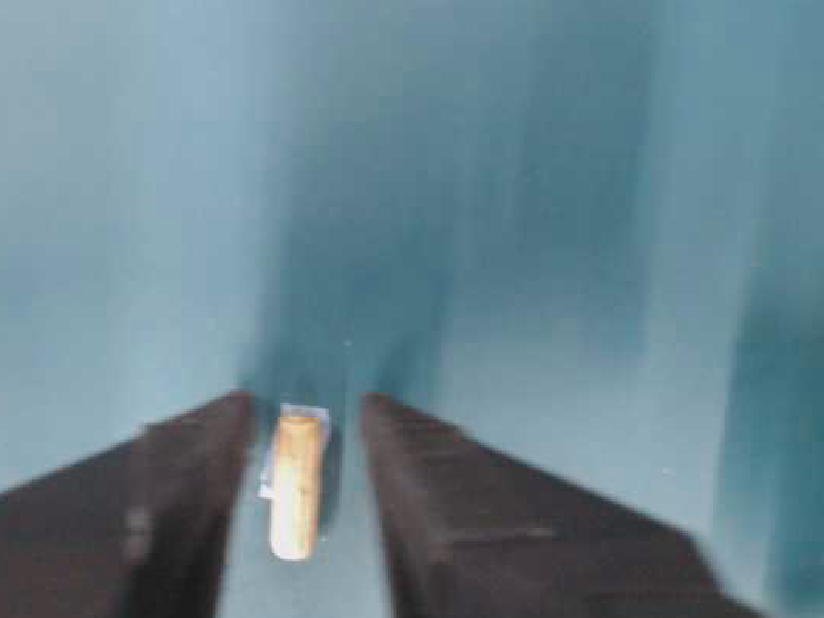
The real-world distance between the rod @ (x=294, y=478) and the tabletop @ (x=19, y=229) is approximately 6.5 cm.
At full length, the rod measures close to 2.7 cm.
